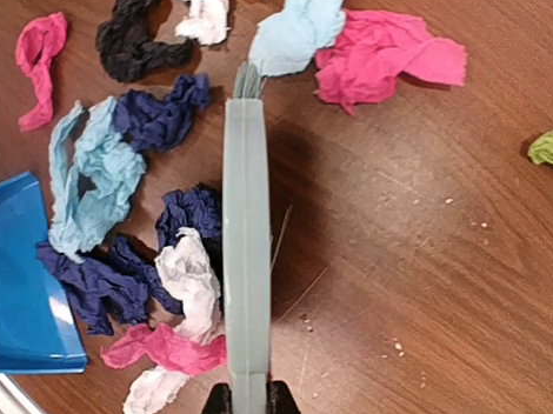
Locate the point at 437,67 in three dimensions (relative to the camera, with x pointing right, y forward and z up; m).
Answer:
(0.073, 0.162, 0.061)

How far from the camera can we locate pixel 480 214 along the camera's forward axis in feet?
0.58

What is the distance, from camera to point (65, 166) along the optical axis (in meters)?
0.20

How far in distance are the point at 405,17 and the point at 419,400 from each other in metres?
0.19

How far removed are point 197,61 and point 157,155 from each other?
0.175 feet

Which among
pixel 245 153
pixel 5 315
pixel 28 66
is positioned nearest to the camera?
pixel 245 153

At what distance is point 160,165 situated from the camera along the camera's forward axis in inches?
7.86

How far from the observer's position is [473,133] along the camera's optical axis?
175 mm

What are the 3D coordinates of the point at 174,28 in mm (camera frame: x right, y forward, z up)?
(-53, 194, 95)

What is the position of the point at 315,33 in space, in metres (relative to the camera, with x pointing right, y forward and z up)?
(0.019, 0.171, 0.079)

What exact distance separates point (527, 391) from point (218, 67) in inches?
9.57

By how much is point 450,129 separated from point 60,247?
0.695 feet

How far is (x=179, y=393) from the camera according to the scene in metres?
0.21

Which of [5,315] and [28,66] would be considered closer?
[28,66]

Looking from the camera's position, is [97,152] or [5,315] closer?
[97,152]

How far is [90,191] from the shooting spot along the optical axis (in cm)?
20.0

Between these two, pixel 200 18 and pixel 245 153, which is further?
pixel 200 18

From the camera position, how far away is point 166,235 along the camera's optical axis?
0.19 metres

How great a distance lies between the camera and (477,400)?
18.2 centimetres

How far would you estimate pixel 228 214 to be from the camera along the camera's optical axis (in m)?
0.09

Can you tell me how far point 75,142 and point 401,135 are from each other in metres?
0.17

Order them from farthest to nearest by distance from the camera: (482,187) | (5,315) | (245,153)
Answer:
(5,315)
(482,187)
(245,153)

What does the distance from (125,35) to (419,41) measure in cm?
15.0
